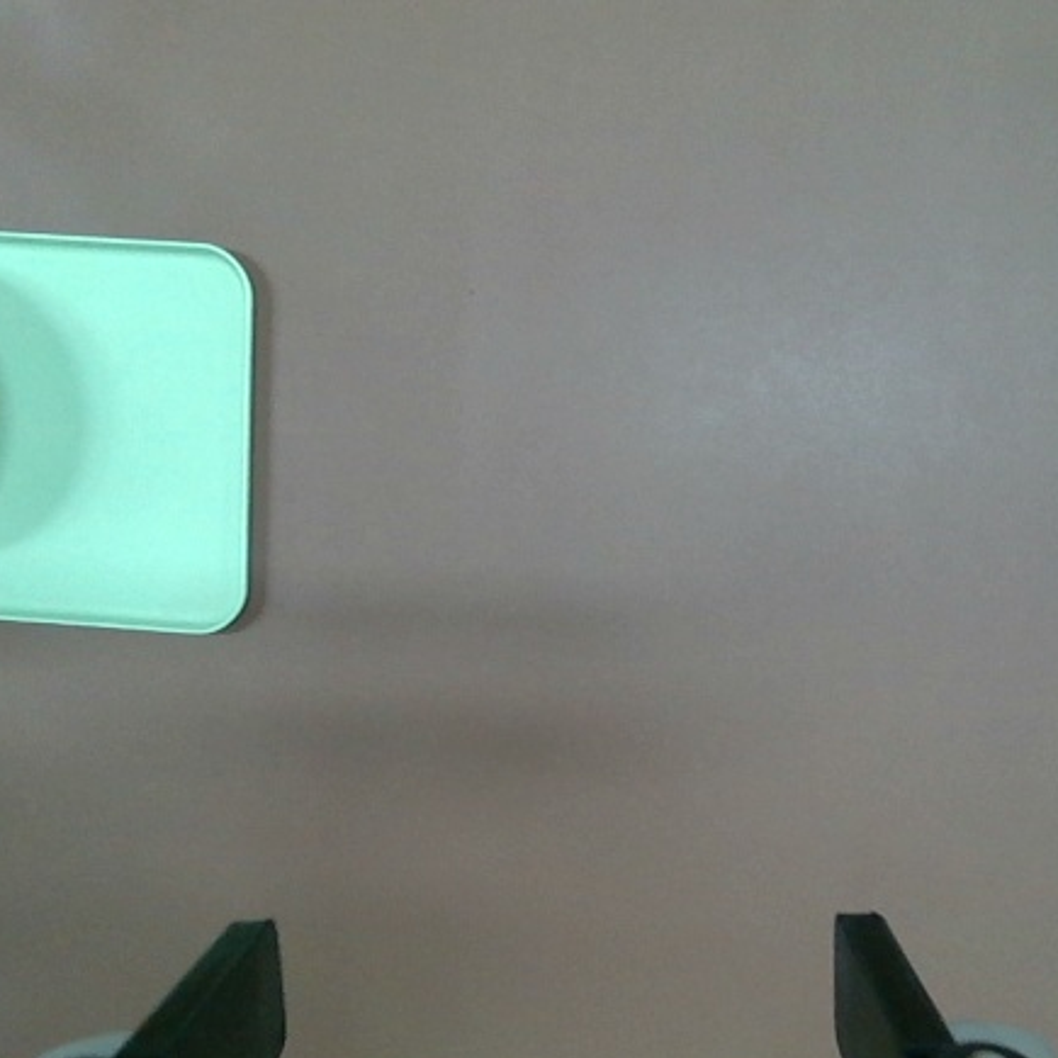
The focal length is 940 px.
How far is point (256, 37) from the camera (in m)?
0.617
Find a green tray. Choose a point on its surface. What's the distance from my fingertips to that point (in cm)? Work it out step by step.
Where the fingertips would meet: pixel (559, 930), depth ≈ 16.4 cm
Green tray: pixel (93, 504), depth ≈ 65.6 cm
Ahead = object depth - fingertip depth = 65.6 - 16.4 = 49.2 cm
Right of the fingertips ≈ -35.9 cm
Down from the fingertips ≈ -11.8 cm
Total distance = sqrt(ahead^2 + right^2 + down^2) = sqrt(49.2^2 + (-35.9)^2 + (-11.8)^2) = 62.0 cm
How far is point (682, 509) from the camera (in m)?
0.644
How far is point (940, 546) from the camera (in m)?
0.640
